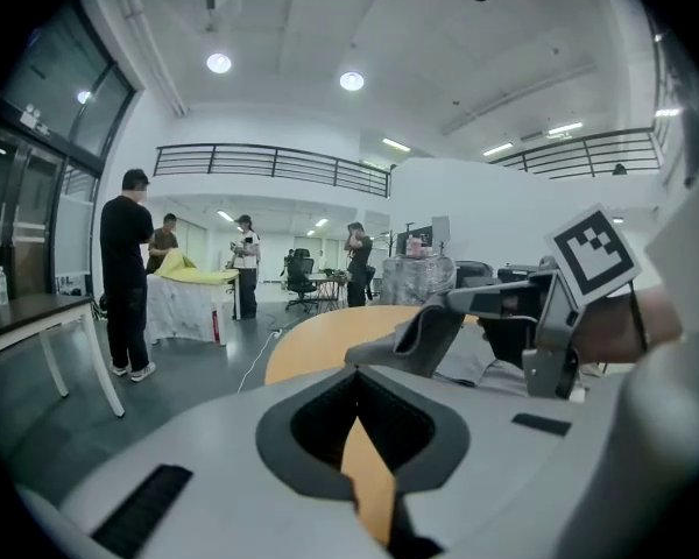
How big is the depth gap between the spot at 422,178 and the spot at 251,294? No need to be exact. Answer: 2 feet
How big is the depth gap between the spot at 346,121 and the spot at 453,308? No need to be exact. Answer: 12 feet
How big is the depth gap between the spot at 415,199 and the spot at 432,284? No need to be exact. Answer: 7 feet
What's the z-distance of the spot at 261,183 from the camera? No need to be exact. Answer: 11 feet
